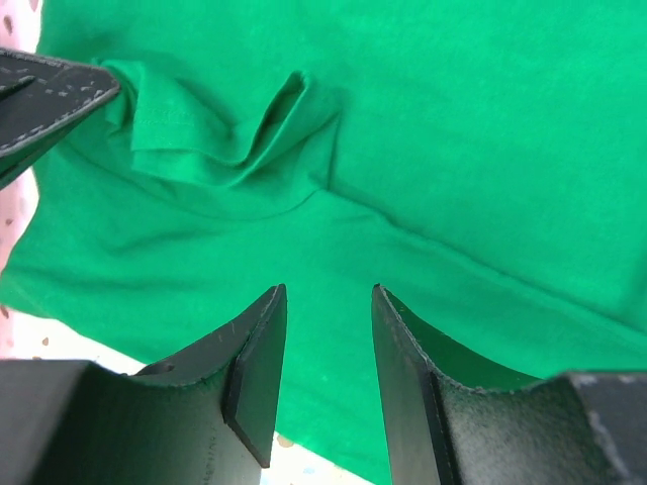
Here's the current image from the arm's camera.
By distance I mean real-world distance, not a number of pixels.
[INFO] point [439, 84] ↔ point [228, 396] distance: 16.9cm
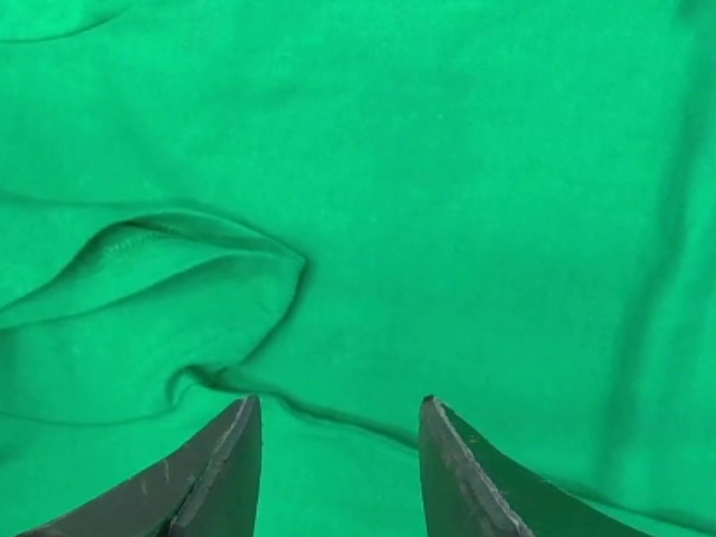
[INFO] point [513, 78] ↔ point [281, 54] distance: 8.2cm
